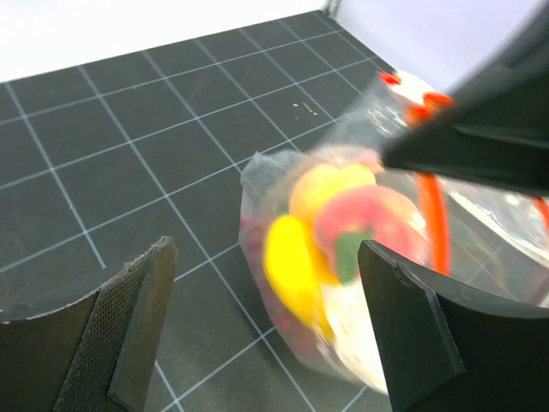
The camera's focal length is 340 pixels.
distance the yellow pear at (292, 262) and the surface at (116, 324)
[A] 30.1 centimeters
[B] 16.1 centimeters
B
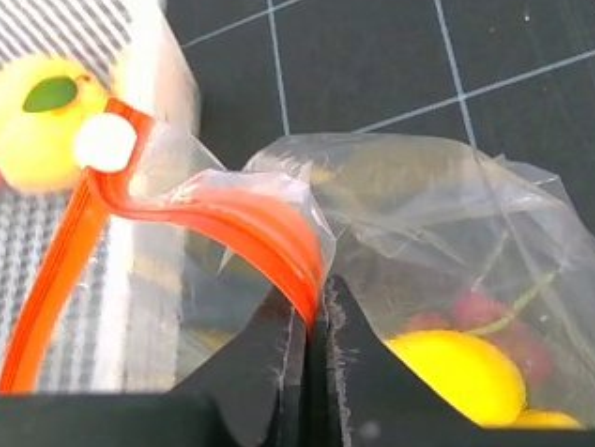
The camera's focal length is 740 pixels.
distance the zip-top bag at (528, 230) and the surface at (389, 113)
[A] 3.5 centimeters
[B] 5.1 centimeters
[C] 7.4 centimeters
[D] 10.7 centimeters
D
